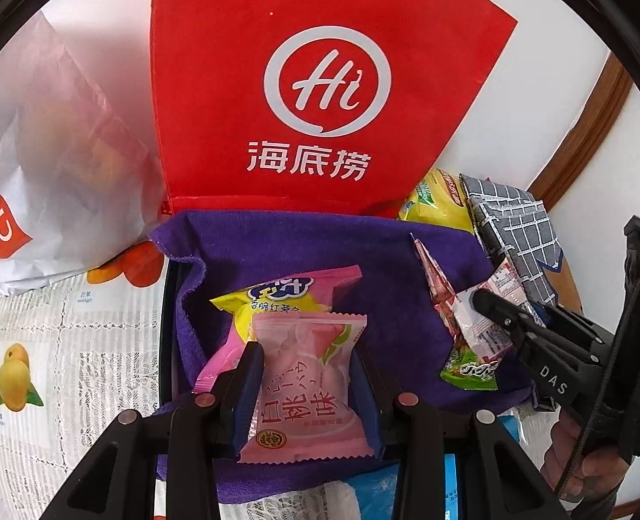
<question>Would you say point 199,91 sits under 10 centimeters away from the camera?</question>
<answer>no</answer>
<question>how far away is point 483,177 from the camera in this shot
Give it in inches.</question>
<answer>about 16.4 inches</answer>
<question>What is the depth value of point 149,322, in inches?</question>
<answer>about 6.9 inches</answer>
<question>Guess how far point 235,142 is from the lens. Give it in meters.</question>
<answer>about 0.168 meters</answer>
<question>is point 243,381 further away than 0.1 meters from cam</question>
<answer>no</answer>
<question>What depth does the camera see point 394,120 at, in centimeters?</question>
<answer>about 17.5 centimeters</answer>
